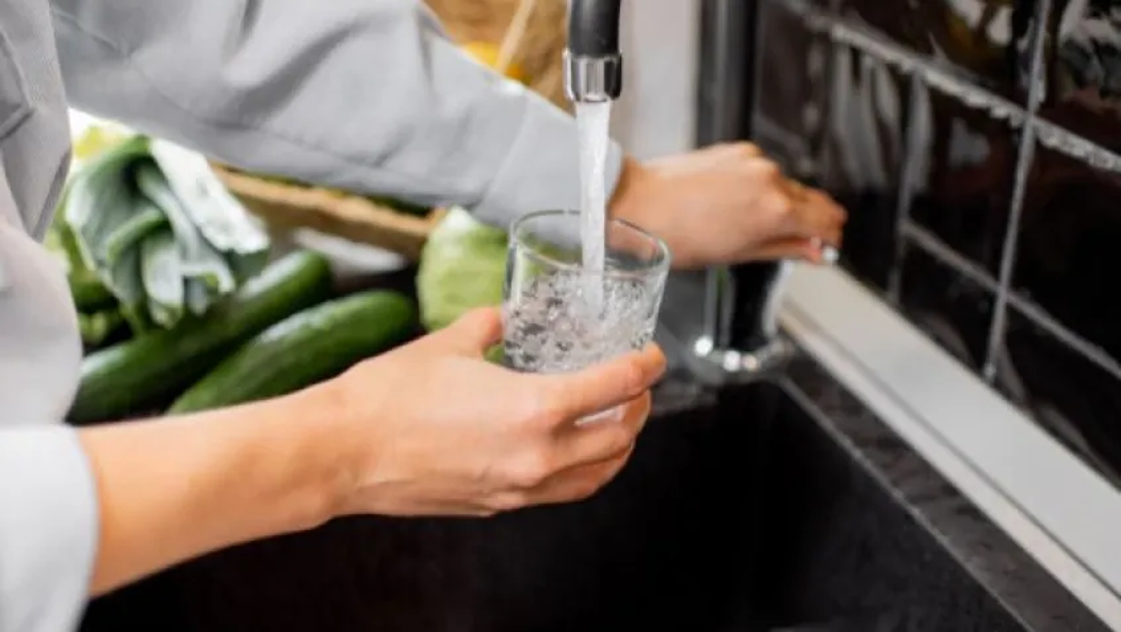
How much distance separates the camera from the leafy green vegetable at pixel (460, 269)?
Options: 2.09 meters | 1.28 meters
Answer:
1.28 meters
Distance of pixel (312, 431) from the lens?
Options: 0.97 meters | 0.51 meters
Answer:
0.97 meters
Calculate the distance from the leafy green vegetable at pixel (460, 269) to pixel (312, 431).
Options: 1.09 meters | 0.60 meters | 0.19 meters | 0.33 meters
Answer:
0.33 meters
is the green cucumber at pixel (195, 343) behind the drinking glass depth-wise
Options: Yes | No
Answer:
Yes
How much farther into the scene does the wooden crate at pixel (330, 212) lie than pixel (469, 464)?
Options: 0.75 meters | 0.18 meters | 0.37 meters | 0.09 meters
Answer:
0.37 meters
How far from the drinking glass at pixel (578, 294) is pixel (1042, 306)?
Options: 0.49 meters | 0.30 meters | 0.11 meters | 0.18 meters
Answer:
0.30 meters
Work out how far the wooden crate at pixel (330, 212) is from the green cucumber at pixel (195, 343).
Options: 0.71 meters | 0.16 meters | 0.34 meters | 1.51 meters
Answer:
0.16 meters
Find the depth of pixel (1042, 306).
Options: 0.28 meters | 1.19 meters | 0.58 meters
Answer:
1.19 meters
